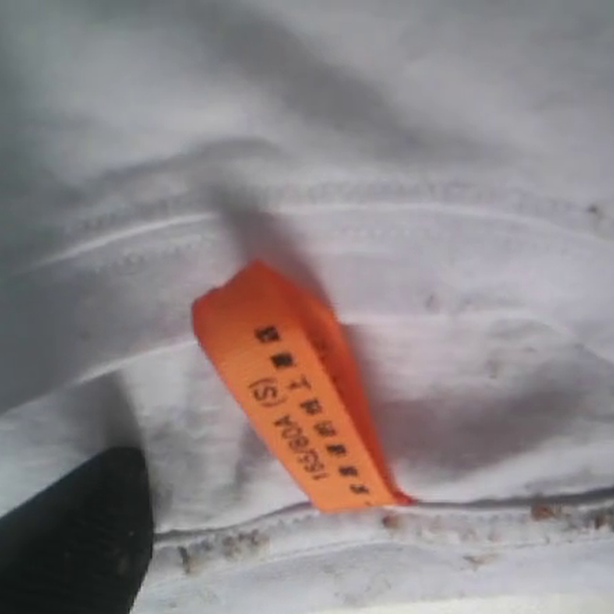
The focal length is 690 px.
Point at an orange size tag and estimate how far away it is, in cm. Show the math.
Location: (304, 391)
Endpoints: (256, 432), (359, 366)
Apparent span = sqrt((359 - 256)^2 + (432 - 366)^2) = 122 px
Real span ≈ 1.8 cm
Distance from the camera = focal length * real span / apparent span = 690 * 1.8 / 122 = 10.2 cm
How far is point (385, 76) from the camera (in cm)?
8.5
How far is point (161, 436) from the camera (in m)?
0.112
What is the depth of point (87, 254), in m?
0.093
